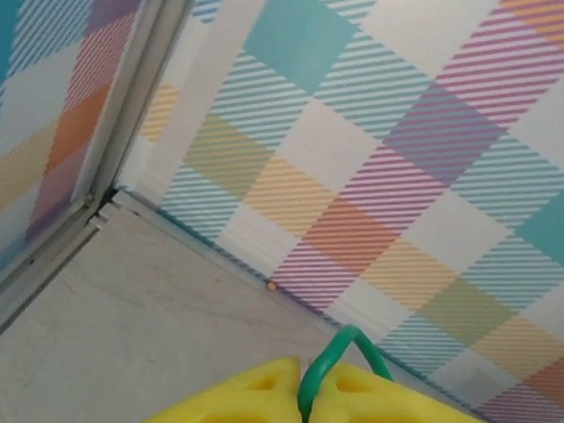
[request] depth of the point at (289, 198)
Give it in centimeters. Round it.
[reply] Its depth is about 62 centimeters.
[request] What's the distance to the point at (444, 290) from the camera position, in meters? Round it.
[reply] About 0.64 meters.
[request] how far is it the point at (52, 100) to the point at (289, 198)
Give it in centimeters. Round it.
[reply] About 28 centimeters apart.
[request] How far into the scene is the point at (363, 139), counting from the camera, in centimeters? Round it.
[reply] Approximately 55 centimeters.
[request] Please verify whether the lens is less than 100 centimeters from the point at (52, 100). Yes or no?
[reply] yes
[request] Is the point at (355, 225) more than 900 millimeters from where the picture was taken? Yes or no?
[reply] no
